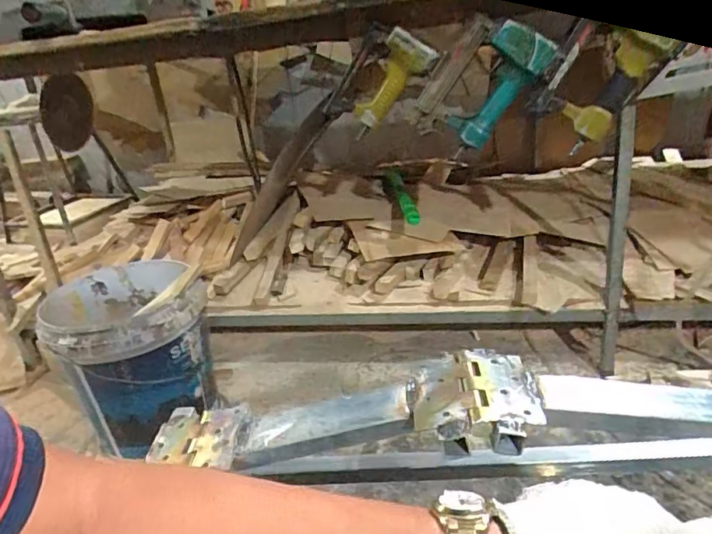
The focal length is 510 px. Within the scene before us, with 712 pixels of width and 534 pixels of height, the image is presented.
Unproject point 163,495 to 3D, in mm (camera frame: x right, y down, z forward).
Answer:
(-117, 140, 309)

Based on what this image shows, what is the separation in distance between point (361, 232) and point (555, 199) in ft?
1.706

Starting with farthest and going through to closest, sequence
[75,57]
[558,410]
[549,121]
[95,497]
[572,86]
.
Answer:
[549,121] → [75,57] → [572,86] → [558,410] → [95,497]

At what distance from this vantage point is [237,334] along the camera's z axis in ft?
4.619

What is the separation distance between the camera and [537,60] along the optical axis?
71.4 cm

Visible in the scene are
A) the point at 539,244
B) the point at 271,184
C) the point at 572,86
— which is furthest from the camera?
the point at 271,184

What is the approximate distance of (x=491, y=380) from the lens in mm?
394

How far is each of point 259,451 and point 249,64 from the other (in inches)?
77.93

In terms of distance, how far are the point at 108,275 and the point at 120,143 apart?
1.747 metres

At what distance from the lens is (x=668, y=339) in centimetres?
111.3

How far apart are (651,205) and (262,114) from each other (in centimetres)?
172.0

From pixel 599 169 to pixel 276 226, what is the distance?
97.2 cm

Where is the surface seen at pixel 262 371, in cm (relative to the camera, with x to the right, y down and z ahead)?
(-23.8, 26.6, 128.5)

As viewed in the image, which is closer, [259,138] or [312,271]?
[312,271]

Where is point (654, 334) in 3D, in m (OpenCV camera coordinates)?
(0.662, 0.149, 1.122)

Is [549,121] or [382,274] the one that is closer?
[382,274]

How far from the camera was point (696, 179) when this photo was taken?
127.1cm

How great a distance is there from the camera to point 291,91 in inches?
95.56

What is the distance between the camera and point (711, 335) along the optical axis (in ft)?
3.611

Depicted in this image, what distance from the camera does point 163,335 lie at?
2.999 ft

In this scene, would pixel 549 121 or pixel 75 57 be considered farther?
pixel 549 121

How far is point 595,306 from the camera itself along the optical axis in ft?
3.228

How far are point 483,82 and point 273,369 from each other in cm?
132.4
